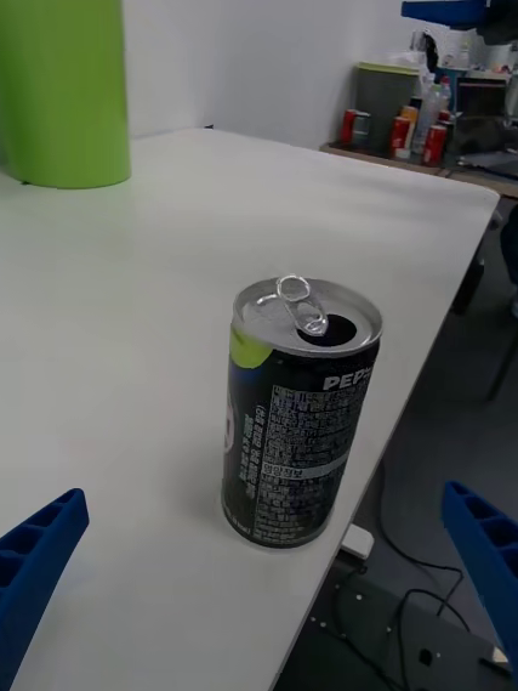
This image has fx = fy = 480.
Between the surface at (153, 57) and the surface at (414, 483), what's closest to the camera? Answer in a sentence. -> The surface at (153, 57) is nearer the lens.
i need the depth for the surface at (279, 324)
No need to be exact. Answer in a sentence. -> That's 16 cm.
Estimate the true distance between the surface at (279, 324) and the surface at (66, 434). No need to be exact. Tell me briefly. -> Close to 14 cm.
